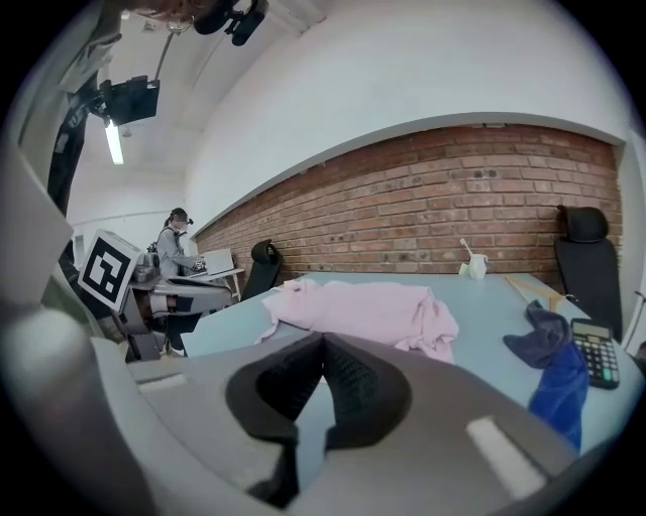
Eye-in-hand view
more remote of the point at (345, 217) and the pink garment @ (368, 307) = point at (345, 217)
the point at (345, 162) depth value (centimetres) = 77
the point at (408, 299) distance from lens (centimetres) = 34
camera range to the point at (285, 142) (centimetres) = 79
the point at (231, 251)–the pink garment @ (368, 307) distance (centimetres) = 191
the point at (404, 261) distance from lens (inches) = 28
